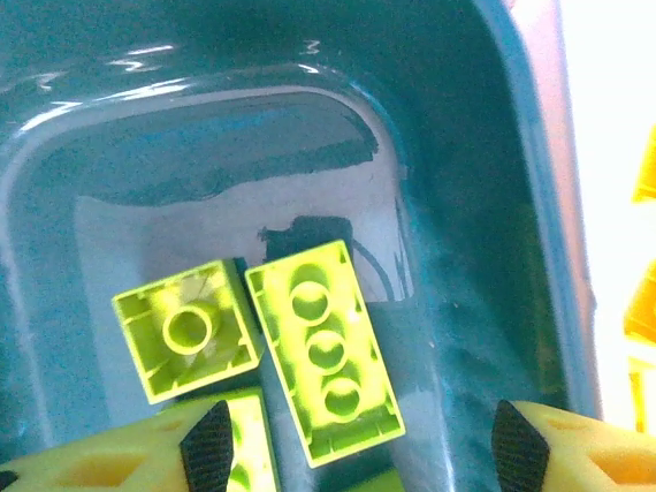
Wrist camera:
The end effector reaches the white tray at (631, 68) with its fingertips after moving 9.6 cm to the right, 6.2 cm up and 10.4 cm forward.
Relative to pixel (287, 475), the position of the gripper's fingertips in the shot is higher.
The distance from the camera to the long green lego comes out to 14.1 cm.
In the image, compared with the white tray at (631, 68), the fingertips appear lower.
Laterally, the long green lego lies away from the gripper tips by 1.1 cm to the left.
